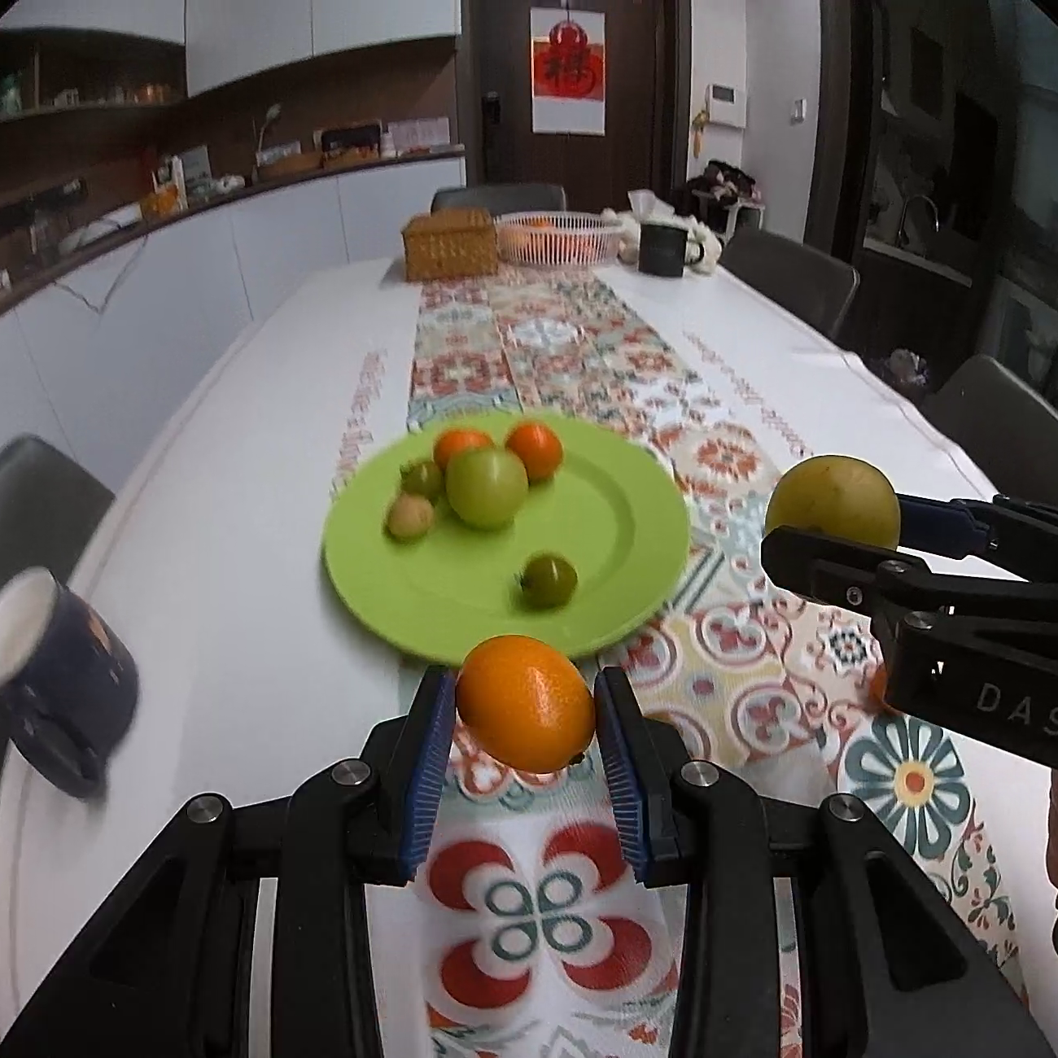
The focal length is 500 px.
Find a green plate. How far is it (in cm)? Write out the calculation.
Position in the image: (613, 512)
Endpoints: (324, 549), (688, 524)
Apparent size = √((688 - 324)² + (549 - 524)²) = 365 px
Physical size ≈ 21.2 cm
Depth = focal length · physical size / apparent size = 500 · 21.2 / 365 = 29.0 cm
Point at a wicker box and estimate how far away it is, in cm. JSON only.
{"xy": [446, 244], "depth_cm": 69.9}
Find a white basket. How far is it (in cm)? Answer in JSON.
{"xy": [581, 240], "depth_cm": 74.1}
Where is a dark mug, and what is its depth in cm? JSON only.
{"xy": [662, 244], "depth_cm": 71.9}
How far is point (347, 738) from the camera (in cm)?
21.6
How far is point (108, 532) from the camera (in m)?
0.323
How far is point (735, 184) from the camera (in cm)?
153.0
